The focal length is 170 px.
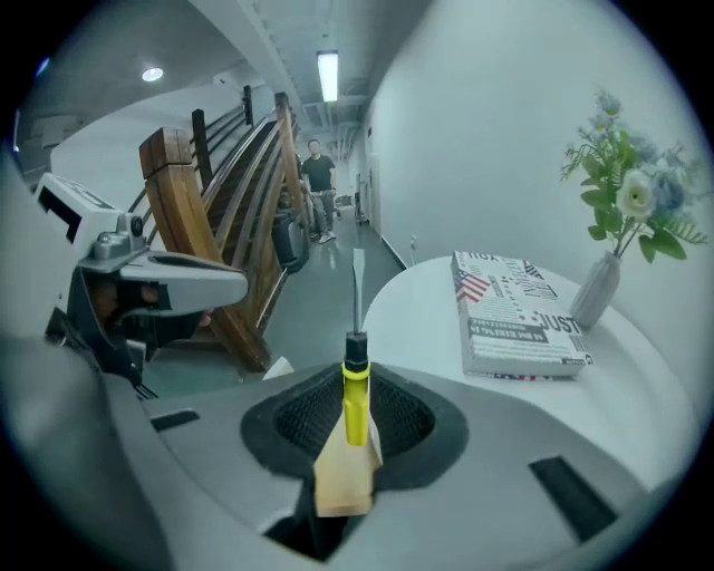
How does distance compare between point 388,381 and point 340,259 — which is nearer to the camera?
point 388,381

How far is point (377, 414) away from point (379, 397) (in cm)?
1.5

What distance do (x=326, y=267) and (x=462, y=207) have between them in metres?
1.586

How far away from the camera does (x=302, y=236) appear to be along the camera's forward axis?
2051 mm

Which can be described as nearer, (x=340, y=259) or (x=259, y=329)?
(x=259, y=329)

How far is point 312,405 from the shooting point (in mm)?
72

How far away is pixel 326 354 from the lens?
1.029m

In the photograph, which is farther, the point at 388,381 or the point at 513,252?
the point at 513,252

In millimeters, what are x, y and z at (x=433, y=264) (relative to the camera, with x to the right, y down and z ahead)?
(168, -41, 357)

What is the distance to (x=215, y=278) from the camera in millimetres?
109

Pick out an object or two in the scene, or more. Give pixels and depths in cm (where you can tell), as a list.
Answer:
- screwdriver [355, 390]: 10.3 cm
- distant person [318, 185]

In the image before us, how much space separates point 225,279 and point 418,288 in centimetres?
27.6

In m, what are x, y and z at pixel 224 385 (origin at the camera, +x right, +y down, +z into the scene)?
(-0.862, 0.662, 0.824)

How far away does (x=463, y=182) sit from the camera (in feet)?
2.200

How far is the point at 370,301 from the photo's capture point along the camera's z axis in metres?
1.431

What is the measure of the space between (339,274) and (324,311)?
580 mm

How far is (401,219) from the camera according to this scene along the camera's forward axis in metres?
1.645

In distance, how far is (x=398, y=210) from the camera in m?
1.671
